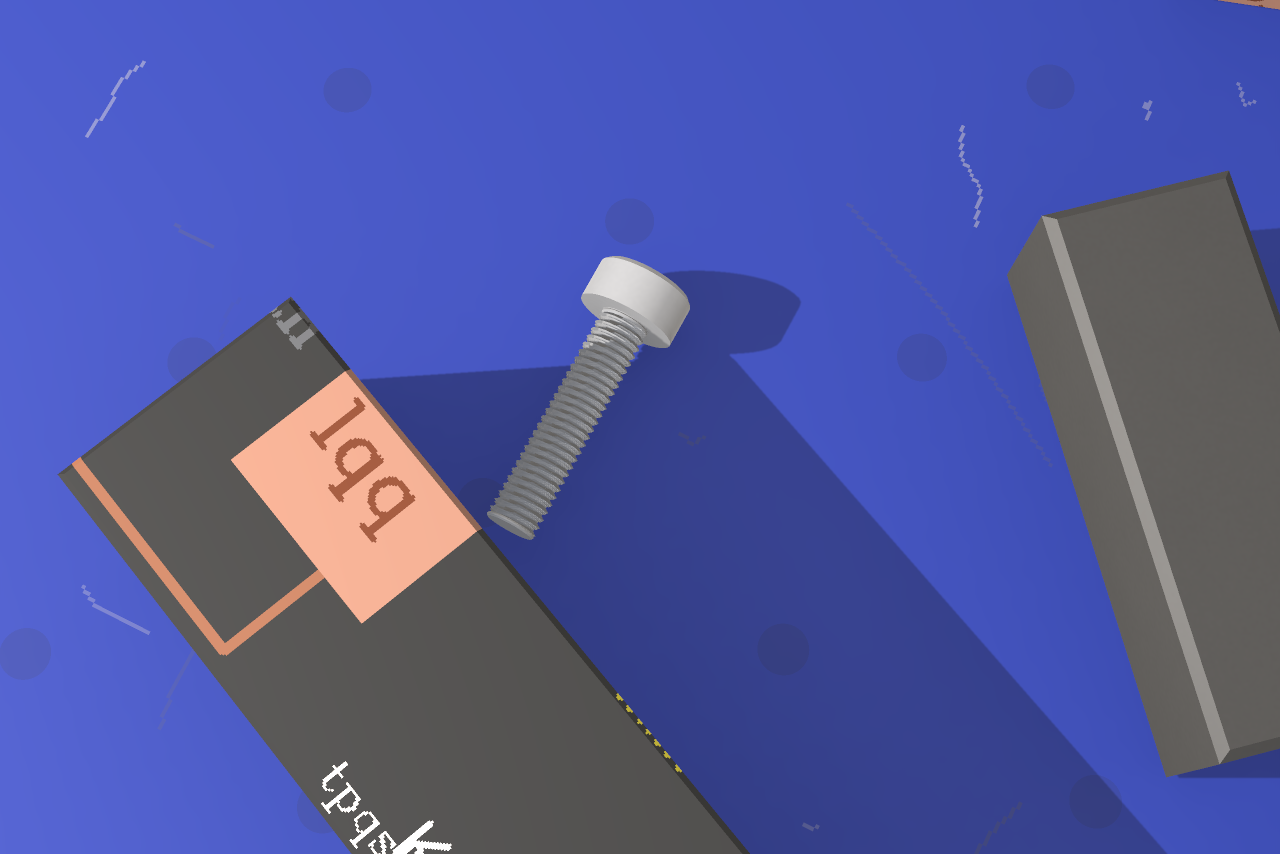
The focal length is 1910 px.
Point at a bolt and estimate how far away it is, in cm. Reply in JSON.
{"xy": [593, 377], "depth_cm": 28.1}
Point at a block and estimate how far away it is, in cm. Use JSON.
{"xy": [1171, 446], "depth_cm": 26.0}
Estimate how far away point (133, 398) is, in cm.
29.1
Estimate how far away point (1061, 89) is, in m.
0.304
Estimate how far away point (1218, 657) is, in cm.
25.3
